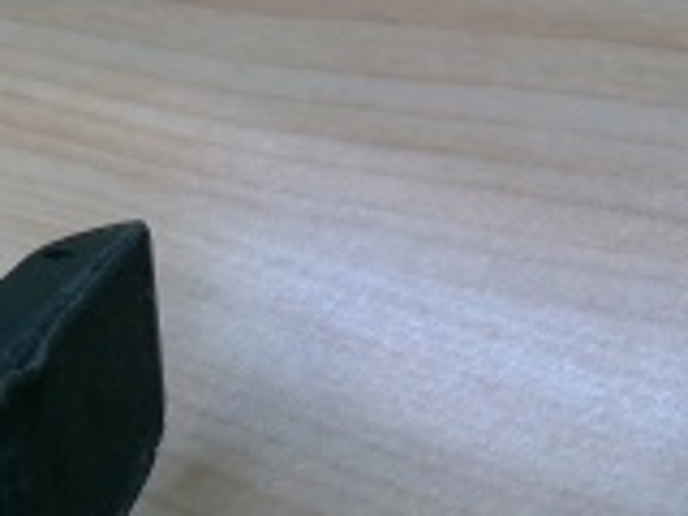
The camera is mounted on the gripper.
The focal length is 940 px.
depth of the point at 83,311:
3.1 in
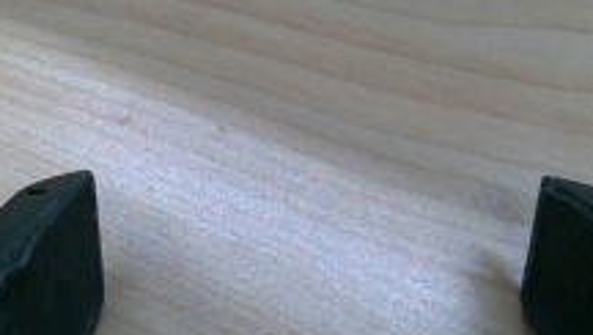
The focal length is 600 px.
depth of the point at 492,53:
5.2 in
